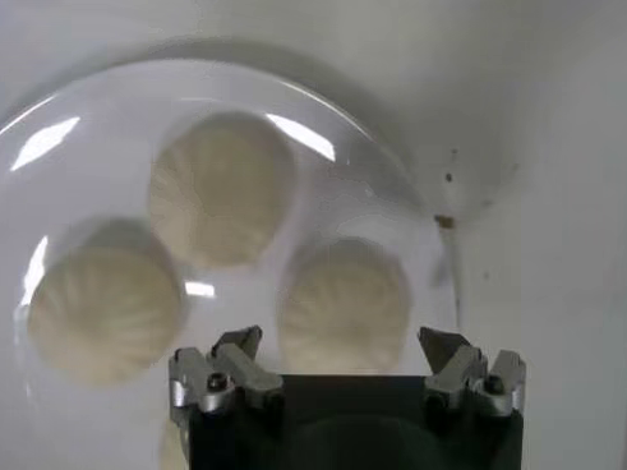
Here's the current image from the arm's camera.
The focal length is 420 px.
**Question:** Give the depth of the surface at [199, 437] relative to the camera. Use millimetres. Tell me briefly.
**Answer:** The camera sees the surface at [199, 437] at a depth of 130 mm.

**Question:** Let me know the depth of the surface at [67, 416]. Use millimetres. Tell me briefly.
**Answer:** The estimated depth of the surface at [67, 416] from the camera is 255 mm.

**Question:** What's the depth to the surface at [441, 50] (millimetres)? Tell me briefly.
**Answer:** The z-distance from the camera to the surface at [441, 50] is 262 mm.

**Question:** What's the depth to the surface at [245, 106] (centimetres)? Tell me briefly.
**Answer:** The camera sees the surface at [245, 106] at a depth of 23.9 cm.

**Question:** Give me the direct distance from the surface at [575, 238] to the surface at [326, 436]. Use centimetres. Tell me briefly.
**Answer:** The straight-line distance between the surface at [575, 238] and the surface at [326, 436] is 23.3 cm.

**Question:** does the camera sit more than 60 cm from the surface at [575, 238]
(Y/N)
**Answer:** N.

